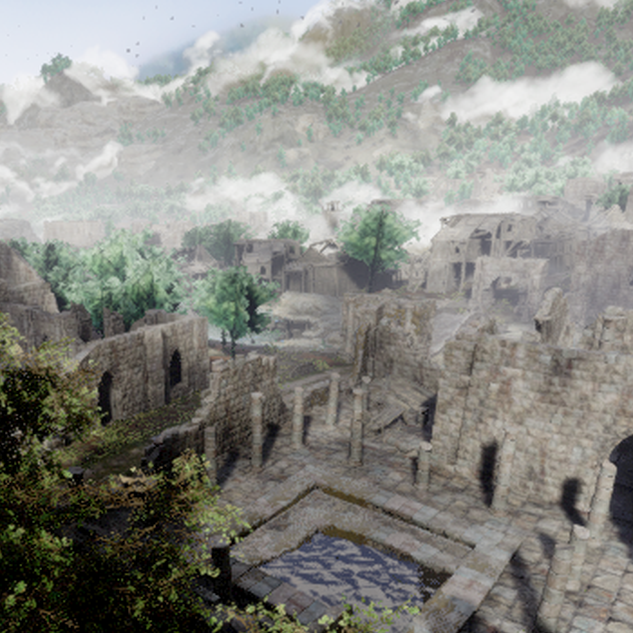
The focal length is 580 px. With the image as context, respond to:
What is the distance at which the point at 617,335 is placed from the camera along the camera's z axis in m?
33.7

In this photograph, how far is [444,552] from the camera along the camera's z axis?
22.6 m

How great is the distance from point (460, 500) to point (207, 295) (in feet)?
99.2

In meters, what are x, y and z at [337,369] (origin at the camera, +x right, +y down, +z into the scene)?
(1.68, 4.76, 51.07)

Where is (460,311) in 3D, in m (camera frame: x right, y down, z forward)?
(17.93, -0.08, 79.28)

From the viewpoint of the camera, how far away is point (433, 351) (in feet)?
190

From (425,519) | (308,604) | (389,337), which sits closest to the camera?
(308,604)

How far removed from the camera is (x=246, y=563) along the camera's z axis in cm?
2085

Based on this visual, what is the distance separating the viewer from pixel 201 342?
145 feet

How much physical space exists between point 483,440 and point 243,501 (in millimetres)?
11738

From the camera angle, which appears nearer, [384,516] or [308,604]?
[308,604]

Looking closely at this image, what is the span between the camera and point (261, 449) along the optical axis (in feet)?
90.9

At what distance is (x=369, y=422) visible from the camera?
34.4 m

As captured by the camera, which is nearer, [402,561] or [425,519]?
[402,561]

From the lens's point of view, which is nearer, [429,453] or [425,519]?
[425,519]

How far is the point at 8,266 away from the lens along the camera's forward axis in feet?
185

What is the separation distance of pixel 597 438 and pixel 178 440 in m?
18.1

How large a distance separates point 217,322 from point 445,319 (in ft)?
85.5

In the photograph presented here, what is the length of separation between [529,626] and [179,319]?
33213 millimetres

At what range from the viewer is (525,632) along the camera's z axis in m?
18.1

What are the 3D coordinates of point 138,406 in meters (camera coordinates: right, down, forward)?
(-12.72, 6.34, 39.70)

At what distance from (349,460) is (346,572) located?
855 centimetres

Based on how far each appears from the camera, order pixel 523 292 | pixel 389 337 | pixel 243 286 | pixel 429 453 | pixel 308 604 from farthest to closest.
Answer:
pixel 523 292 → pixel 243 286 → pixel 389 337 → pixel 429 453 → pixel 308 604
